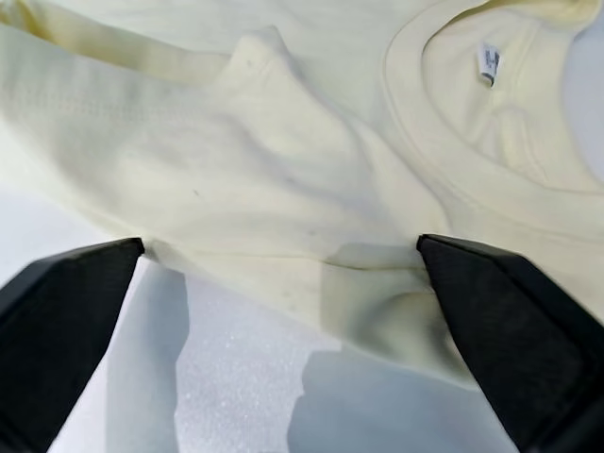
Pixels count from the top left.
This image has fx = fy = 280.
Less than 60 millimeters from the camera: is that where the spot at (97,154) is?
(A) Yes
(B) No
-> (B) No
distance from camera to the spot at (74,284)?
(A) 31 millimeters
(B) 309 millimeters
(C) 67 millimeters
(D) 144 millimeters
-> (C) 67 millimeters
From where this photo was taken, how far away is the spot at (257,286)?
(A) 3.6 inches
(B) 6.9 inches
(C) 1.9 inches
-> (A) 3.6 inches
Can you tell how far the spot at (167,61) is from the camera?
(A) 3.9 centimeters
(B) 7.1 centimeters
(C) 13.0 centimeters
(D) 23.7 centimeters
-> (C) 13.0 centimeters
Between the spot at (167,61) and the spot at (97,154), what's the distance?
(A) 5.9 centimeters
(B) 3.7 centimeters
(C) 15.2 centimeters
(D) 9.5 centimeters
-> (A) 5.9 centimeters
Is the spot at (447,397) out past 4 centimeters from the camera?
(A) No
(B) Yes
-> (B) Yes
